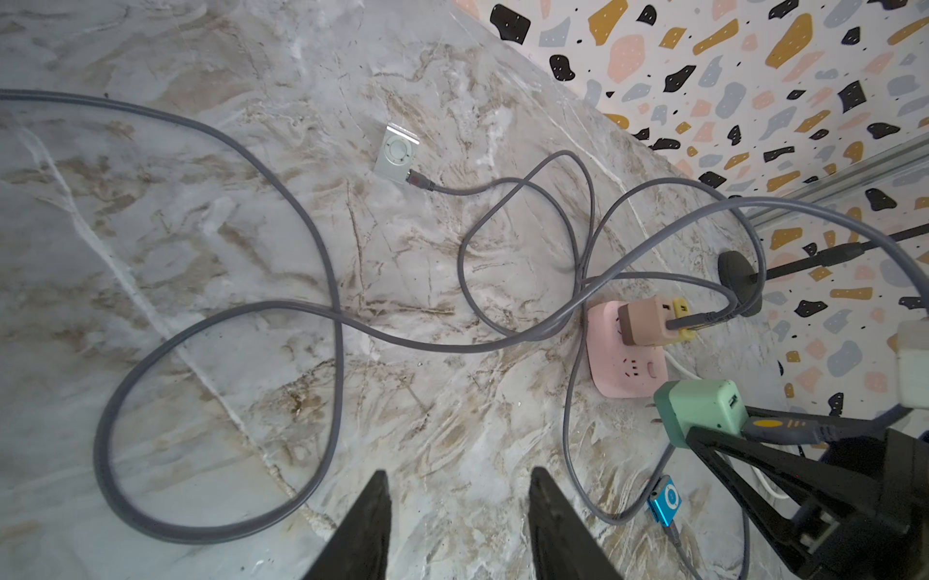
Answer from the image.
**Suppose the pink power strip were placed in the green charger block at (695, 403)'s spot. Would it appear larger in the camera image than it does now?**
yes

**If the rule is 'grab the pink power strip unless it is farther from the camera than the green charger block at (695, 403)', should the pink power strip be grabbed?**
no

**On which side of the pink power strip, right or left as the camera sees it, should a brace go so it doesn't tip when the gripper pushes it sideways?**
right

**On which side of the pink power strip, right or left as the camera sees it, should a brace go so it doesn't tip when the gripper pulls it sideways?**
left

